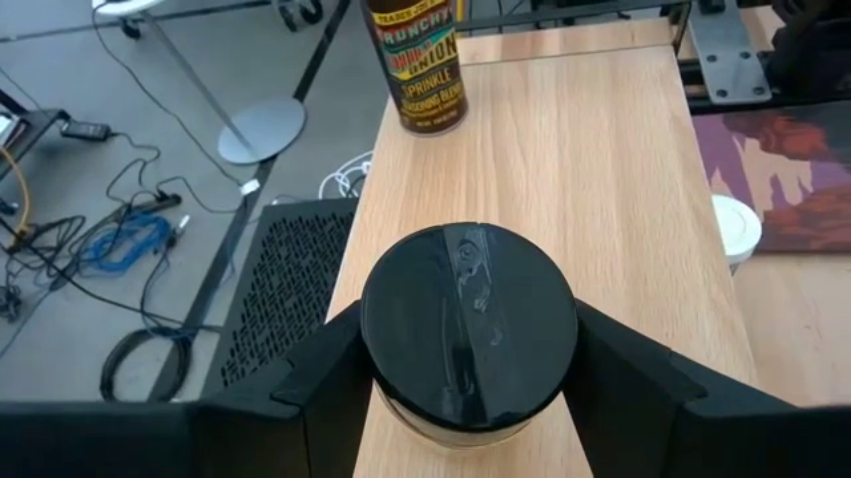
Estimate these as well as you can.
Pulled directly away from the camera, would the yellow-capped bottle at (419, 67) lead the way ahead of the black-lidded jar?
yes
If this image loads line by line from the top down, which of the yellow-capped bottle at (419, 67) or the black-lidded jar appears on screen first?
the yellow-capped bottle
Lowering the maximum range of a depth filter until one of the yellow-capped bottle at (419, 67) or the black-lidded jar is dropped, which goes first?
the yellow-capped bottle
